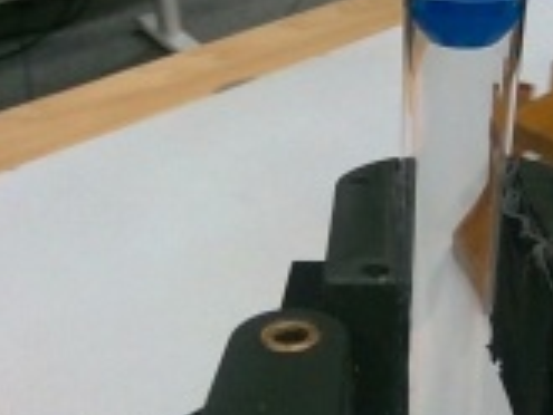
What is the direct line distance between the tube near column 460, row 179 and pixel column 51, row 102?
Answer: About 44.0 cm, straight-line.
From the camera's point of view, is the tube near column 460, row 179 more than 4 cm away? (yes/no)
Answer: yes
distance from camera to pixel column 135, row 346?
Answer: That's 28.7 cm.
